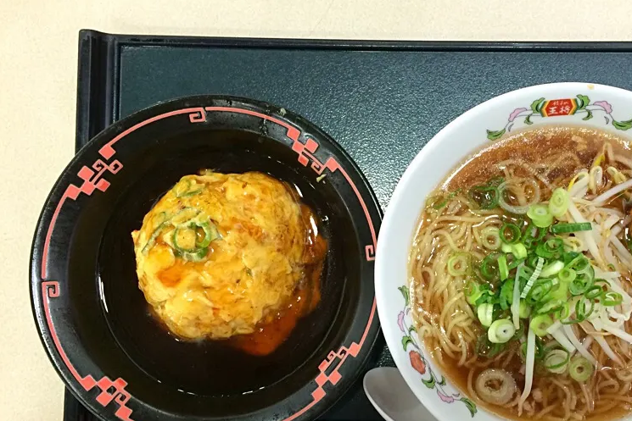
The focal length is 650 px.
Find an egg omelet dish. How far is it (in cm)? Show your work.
Position in the image: (220, 254)
Endpoints: (153, 307), (295, 196)
Apparent size = √((295 - 153)² + (307 - 196)²) = 180 px
Actual size ≈ 9.4 cm
Depth = focal length · actual size / apparent size = 650 · 9.4 / 180 = 33.9 cm
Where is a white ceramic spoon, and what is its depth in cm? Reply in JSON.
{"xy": [403, 407], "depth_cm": 38.0}
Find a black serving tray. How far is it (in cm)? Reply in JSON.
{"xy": [382, 142], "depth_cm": 40.1}
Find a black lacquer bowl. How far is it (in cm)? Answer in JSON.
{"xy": [120, 312], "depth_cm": 36.5}
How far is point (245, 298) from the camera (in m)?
0.337
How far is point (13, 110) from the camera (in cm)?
42.5
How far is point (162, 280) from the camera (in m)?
0.330
